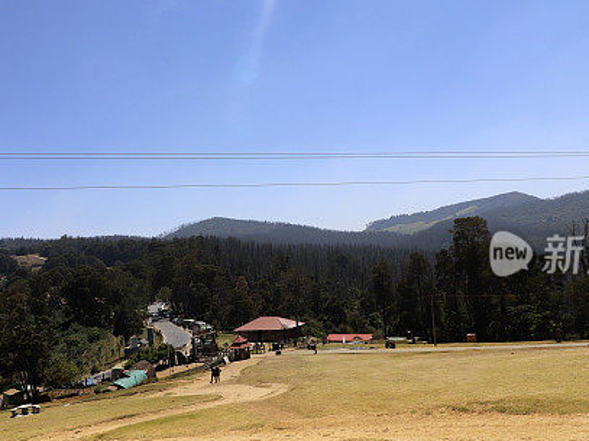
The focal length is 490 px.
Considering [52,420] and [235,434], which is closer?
[235,434]

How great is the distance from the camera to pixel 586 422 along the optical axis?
18.5 m

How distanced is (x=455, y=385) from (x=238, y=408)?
12235mm

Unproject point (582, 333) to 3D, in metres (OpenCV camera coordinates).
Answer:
(38.70, 16.07, 71.93)

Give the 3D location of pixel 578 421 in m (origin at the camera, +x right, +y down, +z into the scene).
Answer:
(10.14, 7.48, 18.85)

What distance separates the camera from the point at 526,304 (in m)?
74.7

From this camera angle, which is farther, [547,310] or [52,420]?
[547,310]

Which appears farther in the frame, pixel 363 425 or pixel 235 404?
pixel 235 404

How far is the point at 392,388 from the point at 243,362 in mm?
25882

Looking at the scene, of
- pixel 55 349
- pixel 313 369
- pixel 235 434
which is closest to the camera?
pixel 235 434

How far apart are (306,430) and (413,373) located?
16.0 metres

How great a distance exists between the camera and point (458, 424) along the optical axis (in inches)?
786

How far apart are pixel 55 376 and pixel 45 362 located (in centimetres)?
330

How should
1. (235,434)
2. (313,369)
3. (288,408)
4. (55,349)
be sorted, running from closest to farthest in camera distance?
(235,434) → (288,408) → (313,369) → (55,349)

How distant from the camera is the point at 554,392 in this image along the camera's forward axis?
23271 mm

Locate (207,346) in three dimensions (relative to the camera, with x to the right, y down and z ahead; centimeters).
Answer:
(-1255, 1799, 6627)

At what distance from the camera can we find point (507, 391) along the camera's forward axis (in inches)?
981

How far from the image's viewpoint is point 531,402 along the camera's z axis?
22.0 metres

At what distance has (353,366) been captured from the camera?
4086cm

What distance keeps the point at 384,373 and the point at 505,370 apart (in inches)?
316

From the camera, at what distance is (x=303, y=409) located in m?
25.5

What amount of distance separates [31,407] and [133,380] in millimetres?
12642

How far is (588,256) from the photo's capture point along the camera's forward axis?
3017 inches
